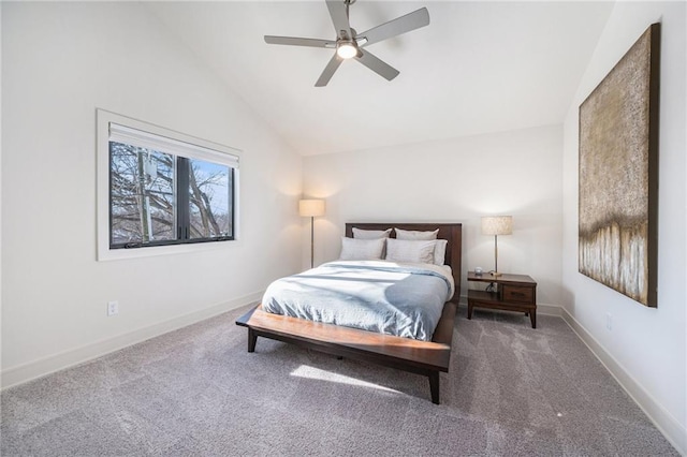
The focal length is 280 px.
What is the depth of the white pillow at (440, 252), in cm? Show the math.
Opposite edges: (441, 239), (438, 265)
Actual span ≈ 33.7 cm
Apparent span = √((441 − 438)² + (265 − 239)²) = 26 px
Depth = focal length × actual span / apparent span = 280 × 33.7 / 26 = 362.9 cm
